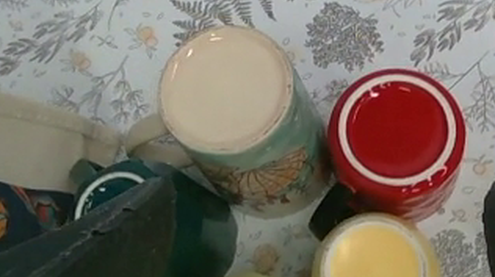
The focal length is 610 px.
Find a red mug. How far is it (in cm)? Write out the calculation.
Position in the image: (398, 129)
Endpoints: (329, 147), (458, 171)
Apparent span = √((458 − 329)² + (171 − 147)²) = 131 px
True span ≈ 7.7 cm
Distance from the camera = focal length × true span ÷ apparent span = 610 × 7.7 ÷ 131 = 35.9 cm
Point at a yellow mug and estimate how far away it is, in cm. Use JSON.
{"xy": [378, 271], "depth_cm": 32.0}
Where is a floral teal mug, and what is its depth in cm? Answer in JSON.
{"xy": [238, 113], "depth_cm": 32.0}
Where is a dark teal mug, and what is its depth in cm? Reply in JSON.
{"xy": [202, 251], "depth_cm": 37.4}
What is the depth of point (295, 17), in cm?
49.1
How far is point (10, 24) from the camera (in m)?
0.515
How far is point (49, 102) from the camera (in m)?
0.487
